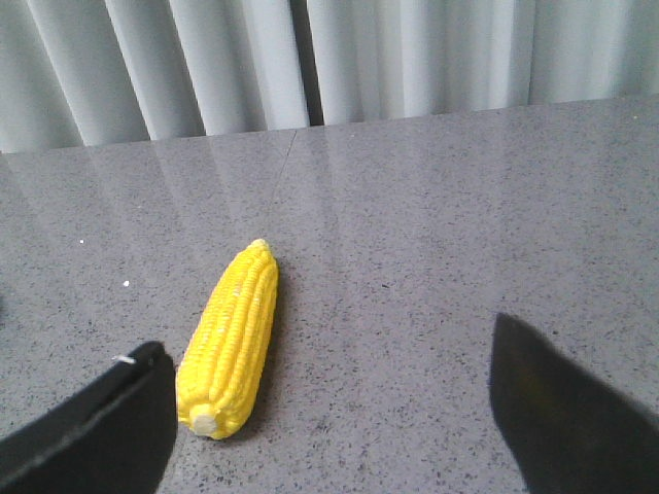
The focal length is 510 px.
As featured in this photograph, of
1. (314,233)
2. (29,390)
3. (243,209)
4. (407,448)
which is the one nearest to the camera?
(407,448)

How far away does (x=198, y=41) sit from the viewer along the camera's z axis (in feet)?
2.221

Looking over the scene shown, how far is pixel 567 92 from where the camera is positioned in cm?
67.4

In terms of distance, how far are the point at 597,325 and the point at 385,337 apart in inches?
5.58

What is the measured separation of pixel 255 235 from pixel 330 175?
0.133 m

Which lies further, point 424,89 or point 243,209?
point 424,89

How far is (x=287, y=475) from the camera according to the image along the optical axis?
283mm

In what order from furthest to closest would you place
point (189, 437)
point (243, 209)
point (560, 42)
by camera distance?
point (560, 42)
point (243, 209)
point (189, 437)

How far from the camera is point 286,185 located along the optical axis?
0.577 meters

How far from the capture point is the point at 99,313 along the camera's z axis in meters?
0.421

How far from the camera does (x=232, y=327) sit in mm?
319

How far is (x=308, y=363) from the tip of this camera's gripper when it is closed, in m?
0.240

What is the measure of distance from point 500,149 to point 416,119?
14.3 cm

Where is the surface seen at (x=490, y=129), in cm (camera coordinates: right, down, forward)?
(20.3, -13.1, 63.0)

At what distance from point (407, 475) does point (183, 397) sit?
0.129 metres

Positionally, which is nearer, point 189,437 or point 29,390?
point 189,437

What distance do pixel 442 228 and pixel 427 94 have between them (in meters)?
0.293

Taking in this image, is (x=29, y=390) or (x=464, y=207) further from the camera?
(x=464, y=207)

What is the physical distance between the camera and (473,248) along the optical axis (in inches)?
17.02

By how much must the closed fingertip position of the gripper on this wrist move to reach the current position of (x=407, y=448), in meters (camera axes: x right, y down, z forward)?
(0.043, 0.088, 0.170)

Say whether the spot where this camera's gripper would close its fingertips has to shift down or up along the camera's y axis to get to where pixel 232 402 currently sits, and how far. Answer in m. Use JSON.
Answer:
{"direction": "down", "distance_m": 0.062}

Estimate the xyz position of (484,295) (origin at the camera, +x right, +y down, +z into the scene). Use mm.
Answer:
(119, 46, 382)

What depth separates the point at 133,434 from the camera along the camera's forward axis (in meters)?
0.093

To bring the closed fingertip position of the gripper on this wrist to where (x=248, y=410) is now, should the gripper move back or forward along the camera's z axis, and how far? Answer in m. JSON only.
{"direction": "forward", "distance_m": 0.183}

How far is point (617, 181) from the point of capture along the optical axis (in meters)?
0.491

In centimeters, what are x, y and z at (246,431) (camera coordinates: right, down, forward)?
(-4.8, 12.0, 31.0)

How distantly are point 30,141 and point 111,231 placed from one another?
365 millimetres
